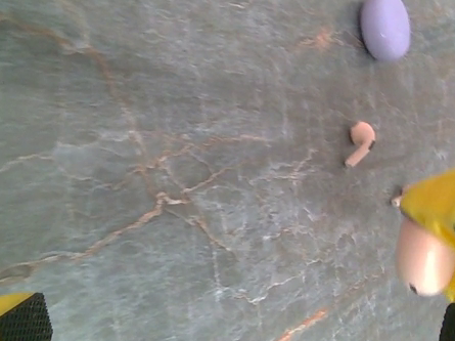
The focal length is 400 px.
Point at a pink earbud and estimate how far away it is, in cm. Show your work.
Location: (360, 141)
Endpoints: (358, 163), (364, 122)
Span in the image = √((364 − 358)² + (163 − 122)²) = 41 px
Physical span ≈ 2.8 cm
Depth = focal length × physical span ÷ span in the image = 400 × 2.8 ÷ 41 = 27.3 cm
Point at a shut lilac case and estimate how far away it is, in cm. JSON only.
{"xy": [385, 26], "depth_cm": 27.4}
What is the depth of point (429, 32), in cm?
38.0
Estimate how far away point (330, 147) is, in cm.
25.4
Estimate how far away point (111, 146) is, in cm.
15.3
